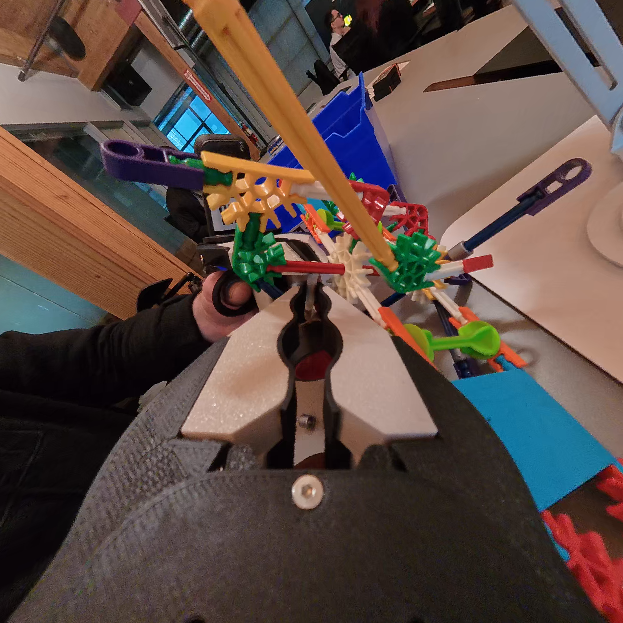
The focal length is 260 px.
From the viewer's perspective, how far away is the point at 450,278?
0.588ft

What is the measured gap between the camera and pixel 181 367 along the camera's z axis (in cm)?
35.4

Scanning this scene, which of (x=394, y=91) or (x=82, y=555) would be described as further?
(x=394, y=91)

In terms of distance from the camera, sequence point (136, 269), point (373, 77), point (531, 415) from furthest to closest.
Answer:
point (373, 77), point (136, 269), point (531, 415)

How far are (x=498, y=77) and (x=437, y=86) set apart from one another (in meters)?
0.130

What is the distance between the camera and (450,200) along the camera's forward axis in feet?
0.809

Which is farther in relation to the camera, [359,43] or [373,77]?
[359,43]

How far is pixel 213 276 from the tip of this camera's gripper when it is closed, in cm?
11.7

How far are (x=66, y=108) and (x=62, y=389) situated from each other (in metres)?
4.614

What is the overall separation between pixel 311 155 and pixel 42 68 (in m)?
5.314

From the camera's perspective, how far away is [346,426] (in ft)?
0.231

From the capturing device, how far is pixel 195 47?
4.766 metres

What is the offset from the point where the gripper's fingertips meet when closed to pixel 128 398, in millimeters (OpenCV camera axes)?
(-269, 143, 231)

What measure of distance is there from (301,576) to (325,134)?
517 millimetres

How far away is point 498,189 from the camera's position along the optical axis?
0.693 ft

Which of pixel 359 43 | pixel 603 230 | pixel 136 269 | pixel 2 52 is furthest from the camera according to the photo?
pixel 2 52

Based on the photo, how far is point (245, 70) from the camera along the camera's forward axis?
0.216ft

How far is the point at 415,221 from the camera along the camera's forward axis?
14.8cm

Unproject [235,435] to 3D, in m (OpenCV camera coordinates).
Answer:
(-0.018, 0.030, 0.063)

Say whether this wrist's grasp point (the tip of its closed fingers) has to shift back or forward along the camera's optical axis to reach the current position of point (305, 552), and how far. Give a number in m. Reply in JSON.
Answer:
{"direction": "back", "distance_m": 0.110}

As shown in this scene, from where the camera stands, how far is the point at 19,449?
267 millimetres

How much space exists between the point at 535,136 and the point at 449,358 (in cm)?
21.5

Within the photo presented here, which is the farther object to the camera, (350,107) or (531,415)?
(350,107)

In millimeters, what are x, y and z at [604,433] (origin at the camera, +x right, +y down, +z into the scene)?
(116, 48, 103)

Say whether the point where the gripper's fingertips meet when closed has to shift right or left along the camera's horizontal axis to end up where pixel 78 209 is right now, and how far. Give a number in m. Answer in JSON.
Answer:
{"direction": "left", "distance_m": 0.556}

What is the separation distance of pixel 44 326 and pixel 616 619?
2580 mm

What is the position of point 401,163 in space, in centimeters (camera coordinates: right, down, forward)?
(12.4, -20.5, 36.2)
